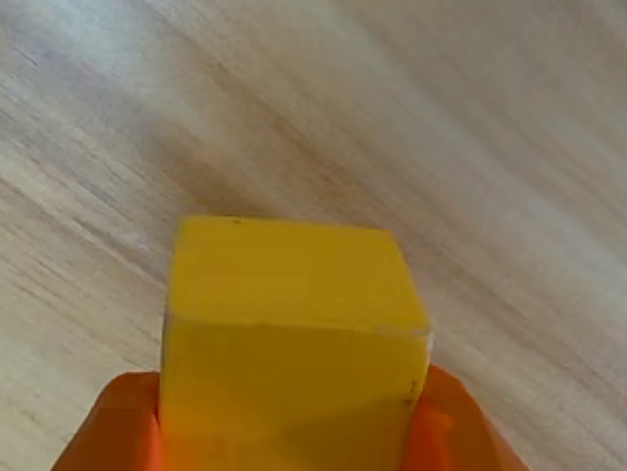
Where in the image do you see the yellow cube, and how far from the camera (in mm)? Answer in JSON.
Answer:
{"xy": [289, 383], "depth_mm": 122}

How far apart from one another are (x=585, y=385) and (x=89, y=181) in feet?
0.407

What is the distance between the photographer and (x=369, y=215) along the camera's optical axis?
175mm

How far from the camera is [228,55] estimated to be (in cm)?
15.8

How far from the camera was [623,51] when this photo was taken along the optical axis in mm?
164

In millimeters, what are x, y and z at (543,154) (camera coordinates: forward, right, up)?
(172, 45, 16)

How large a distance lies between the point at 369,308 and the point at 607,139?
7.4 centimetres

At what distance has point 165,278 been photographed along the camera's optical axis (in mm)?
178

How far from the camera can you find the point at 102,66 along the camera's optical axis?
0.157 metres

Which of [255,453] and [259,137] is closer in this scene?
[255,453]

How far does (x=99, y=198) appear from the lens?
0.552 ft

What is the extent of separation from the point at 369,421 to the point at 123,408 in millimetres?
38

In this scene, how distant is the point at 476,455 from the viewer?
0.370 feet

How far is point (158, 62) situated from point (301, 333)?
0.218 feet

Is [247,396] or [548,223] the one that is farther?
[548,223]

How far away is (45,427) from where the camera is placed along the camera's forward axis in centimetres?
19.3

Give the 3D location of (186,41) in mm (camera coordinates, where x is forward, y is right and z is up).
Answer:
(156, -24, 35)

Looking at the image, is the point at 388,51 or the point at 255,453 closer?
the point at 255,453
